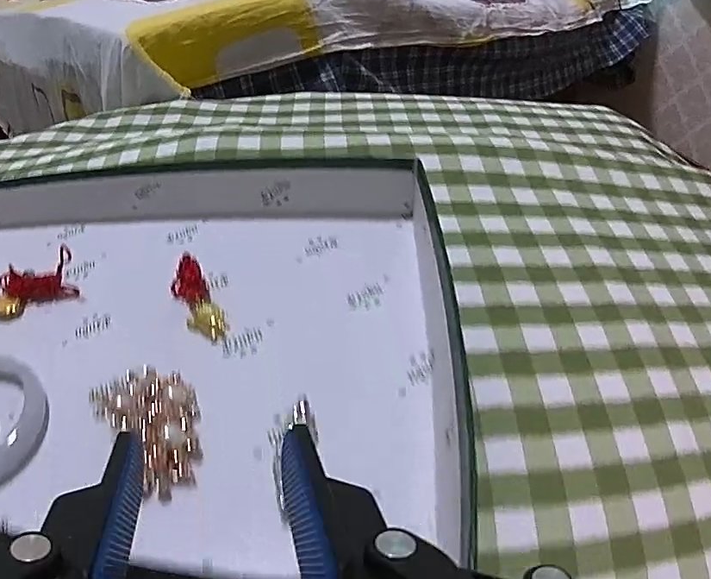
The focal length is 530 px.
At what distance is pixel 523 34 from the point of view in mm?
838

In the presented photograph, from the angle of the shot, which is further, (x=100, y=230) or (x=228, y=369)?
(x=100, y=230)

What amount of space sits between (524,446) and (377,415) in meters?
0.06

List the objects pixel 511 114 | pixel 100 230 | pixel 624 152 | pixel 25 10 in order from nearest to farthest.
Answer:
pixel 100 230 < pixel 624 152 < pixel 511 114 < pixel 25 10

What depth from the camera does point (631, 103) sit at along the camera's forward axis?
141.7 cm

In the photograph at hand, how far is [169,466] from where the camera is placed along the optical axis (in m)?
0.16

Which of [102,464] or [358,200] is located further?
[358,200]

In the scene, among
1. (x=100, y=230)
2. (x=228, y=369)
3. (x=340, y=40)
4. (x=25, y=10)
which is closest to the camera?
(x=228, y=369)

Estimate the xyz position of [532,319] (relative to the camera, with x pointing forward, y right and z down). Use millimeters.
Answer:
(234, 82, 13)

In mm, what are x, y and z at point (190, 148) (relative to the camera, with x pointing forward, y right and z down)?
(336, -108, -96)

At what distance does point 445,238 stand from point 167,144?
201 mm

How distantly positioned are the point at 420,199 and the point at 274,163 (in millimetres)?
78

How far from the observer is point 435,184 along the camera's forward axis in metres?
0.32

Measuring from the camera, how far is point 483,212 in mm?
300

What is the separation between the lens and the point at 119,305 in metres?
0.23

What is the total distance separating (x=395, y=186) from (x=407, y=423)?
134 mm

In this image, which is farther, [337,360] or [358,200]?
[358,200]

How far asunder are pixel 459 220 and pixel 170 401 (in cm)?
18.7

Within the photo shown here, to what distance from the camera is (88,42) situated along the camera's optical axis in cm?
49.3

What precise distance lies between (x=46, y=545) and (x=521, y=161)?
1.112 feet

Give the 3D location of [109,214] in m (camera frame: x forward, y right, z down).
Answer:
(0.284, -0.142, -0.046)

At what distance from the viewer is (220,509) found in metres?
0.16

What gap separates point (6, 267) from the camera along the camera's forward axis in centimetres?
25.5
